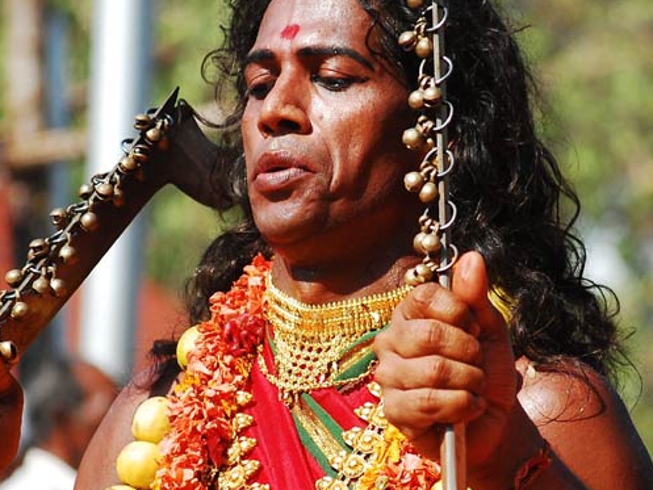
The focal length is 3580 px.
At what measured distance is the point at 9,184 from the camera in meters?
20.2

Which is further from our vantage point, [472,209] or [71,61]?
[71,61]

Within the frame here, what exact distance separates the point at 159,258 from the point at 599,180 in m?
3.25

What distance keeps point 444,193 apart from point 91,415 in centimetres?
918

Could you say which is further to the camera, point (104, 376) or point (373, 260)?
point (104, 376)

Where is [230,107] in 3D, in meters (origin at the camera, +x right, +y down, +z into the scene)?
(-0.22, -0.32, 8.31)

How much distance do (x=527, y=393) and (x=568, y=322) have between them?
15.0 inches

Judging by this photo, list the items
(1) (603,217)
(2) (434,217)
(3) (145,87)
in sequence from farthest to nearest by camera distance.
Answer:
1. (1) (603,217)
2. (3) (145,87)
3. (2) (434,217)

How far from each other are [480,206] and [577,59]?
1965 cm

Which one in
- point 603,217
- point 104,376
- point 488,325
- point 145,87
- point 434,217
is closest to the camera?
point 488,325

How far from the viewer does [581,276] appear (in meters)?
7.21

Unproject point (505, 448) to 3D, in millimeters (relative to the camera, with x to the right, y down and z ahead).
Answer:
(269, 306, 5381)

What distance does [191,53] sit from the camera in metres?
25.1

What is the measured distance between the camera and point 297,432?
6.81 metres

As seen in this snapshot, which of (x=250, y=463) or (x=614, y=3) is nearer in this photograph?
(x=250, y=463)

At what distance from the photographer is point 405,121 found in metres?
6.80

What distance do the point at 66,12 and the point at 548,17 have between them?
3935mm

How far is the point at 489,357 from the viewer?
17.0 feet

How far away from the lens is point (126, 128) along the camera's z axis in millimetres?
16818

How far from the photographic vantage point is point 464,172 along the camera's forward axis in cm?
700

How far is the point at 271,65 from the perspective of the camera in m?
6.84

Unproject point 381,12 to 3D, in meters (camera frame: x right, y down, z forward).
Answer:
(0.11, -0.44, 6.85)

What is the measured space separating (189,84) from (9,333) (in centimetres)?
1666
